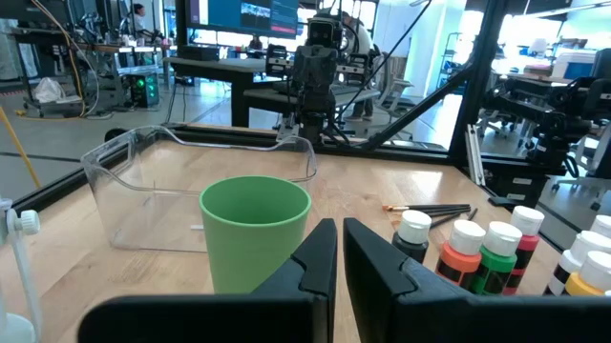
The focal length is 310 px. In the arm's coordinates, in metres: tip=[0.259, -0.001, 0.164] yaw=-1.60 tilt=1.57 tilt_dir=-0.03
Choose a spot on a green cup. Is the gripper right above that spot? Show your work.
Green cup: at (255, 206)
Where the gripper would land: below the picture
Offset right in the picture ≈ -0.051 m
Offset up in the picture ≈ 0.153 m
Picture right, in the arm's axes = (cos(yaw), sin(yaw)) = (cos(-1.60), sin(-1.60)) = (-0.029, -1.000)
Picture up, in the arm's axes = (-sin(yaw), cos(yaw)) = (1.000, -0.029)
Move = offset right · picture right + offset up · picture up = -0.051 · (-0.029, -1.000) + 0.153 · (1.000, -0.029) = (0.154, 0.047) m
Target = tip + move = (0.259, -0.001) + (0.154, 0.047) = (0.413, 0.046) m
Distance to move = √(0.154² + 0.047²) = 0.161 m
Lined up (within 0.02 m)? 0.161 ≥ 0.02, so no
